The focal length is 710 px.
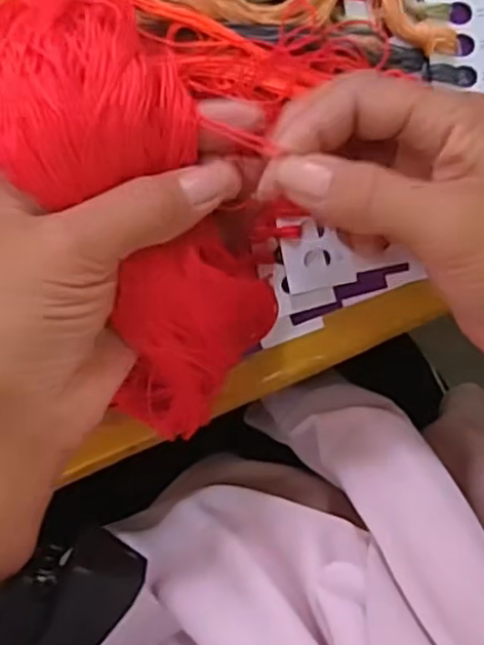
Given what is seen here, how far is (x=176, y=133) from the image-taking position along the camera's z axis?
24.6 cm

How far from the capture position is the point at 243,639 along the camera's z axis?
9.20 inches

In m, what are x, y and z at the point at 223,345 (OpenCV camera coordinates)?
(-0.006, 0.009, 0.270)

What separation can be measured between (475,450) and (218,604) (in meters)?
0.177

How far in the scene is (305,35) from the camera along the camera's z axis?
287 millimetres

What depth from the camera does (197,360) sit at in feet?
0.889

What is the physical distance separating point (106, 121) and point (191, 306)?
0.068 meters

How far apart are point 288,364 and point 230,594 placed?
107 millimetres

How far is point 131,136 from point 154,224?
2.9cm

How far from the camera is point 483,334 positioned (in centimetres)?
24.7

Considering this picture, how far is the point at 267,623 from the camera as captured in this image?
23.0 cm

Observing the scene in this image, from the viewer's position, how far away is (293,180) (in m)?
0.236

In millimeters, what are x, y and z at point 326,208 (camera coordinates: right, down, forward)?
(29, -38, 233)

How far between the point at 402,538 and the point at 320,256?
0.138m

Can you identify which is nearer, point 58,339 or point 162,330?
point 58,339

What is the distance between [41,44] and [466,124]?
0.139m

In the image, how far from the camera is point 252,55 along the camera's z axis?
0.293m

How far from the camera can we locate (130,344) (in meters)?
0.265

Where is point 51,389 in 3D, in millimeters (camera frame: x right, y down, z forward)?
(-60, 22, 235)
